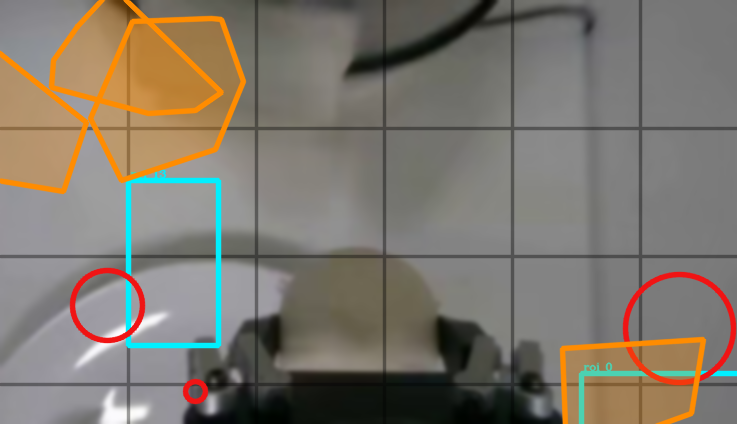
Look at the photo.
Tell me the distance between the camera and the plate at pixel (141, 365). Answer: ~33.4 centimeters
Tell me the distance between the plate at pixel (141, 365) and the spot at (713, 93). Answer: ~62.6 centimeters
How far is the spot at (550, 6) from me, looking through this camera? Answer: ~50.0 centimeters
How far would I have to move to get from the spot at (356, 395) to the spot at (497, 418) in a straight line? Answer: ~4.4 centimeters
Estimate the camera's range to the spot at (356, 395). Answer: ~15.1 centimeters
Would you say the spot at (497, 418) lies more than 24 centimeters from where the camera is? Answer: nope
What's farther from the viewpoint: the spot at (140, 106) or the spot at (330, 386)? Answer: the spot at (140, 106)
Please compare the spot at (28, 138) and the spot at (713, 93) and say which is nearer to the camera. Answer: the spot at (28, 138)
